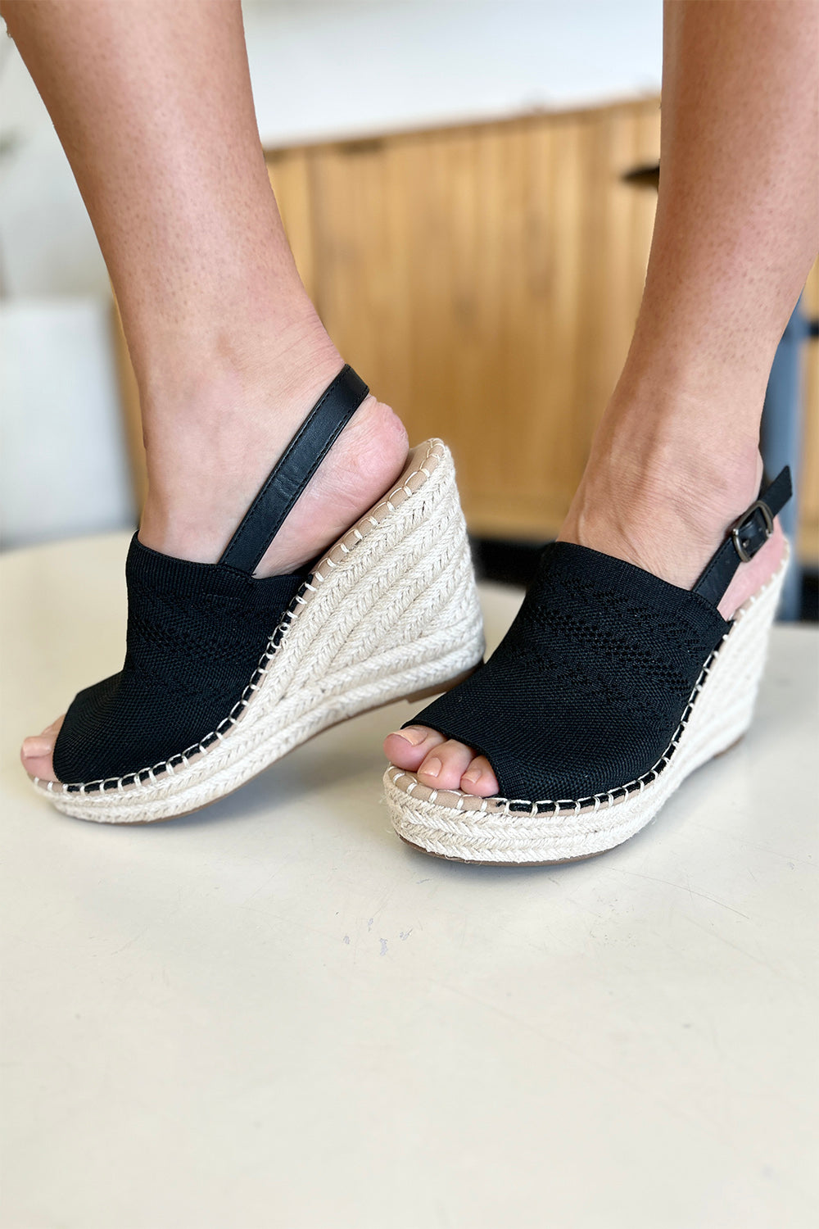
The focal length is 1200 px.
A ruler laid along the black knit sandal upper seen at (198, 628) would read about 0.202m.
